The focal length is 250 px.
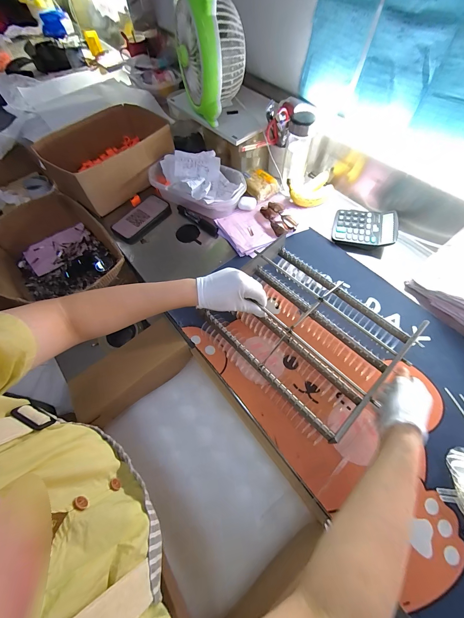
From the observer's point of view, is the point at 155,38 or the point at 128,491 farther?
the point at 155,38

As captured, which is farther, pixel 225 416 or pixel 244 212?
pixel 244 212

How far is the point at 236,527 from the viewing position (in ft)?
1.420

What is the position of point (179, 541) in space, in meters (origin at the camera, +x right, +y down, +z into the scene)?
(-0.090, 0.399, 0.436)

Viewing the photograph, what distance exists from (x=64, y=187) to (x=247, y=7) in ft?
2.239

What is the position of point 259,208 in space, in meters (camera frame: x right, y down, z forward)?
(0.077, -0.283, 0.714)

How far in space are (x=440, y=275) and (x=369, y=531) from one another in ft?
1.885

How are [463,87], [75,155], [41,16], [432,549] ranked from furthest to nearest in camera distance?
[41,16]
[75,155]
[463,87]
[432,549]

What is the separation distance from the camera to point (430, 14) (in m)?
0.432

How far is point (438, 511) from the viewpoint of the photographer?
1.261 ft

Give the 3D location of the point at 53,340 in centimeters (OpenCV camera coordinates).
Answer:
(-25.2, 4.5, 35.9)

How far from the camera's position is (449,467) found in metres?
0.406

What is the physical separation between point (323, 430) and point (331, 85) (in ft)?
2.448

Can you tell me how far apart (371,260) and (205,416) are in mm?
555

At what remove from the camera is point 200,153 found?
27.14 inches

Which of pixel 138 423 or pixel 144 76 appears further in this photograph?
pixel 144 76

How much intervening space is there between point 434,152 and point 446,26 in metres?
0.186

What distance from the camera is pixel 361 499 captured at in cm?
29.5

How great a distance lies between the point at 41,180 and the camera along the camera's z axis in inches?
37.42

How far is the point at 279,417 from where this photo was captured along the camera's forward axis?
0.451 m

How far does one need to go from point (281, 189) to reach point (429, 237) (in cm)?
41.0

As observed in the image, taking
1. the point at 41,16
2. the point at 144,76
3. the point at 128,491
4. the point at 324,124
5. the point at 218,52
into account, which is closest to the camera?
the point at 128,491

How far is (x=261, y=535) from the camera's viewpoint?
0.417 meters
